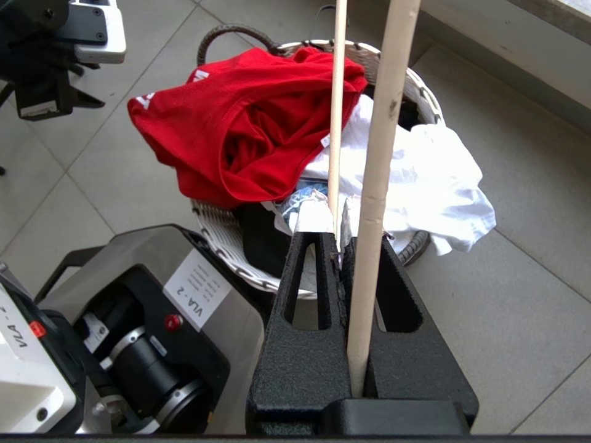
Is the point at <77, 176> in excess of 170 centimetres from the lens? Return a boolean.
false
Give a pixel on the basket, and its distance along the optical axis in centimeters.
<226, 234>, 58.7 centimetres
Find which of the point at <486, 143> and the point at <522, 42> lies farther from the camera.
the point at <486, 143>
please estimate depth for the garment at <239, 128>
47.4 centimetres
